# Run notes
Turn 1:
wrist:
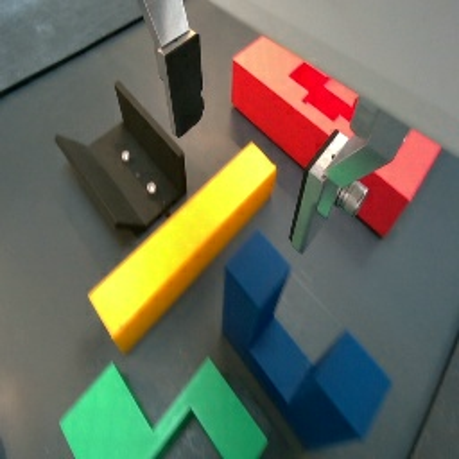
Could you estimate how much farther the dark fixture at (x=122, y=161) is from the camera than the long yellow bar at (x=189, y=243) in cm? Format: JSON {"result_cm": 7.8}
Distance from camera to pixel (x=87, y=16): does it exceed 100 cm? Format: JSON {"result": false}
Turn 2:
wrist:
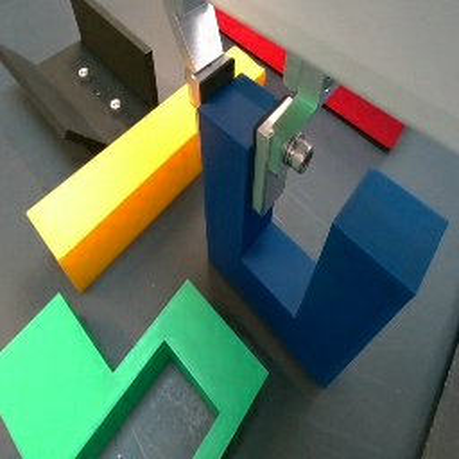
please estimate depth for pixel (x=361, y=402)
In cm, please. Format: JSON {"result_cm": 17.2}
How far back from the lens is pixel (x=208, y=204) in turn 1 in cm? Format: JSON {"result_cm": 26.9}
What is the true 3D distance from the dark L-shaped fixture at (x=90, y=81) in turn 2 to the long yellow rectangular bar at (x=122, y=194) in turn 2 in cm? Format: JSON {"result_cm": 14.4}
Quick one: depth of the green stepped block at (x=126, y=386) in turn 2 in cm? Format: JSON {"result_cm": 14.1}
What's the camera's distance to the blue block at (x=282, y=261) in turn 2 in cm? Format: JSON {"result_cm": 17.8}
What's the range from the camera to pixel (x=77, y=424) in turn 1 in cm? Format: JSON {"result_cm": 19.6}
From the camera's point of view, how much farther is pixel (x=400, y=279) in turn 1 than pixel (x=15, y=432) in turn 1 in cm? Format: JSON {"result_cm": 6.6}
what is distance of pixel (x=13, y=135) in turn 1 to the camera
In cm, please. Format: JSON {"result_cm": 35.1}
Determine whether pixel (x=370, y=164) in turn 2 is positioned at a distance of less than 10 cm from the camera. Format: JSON {"result": false}
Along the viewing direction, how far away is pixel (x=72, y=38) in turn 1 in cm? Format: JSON {"result_cm": 41.5}
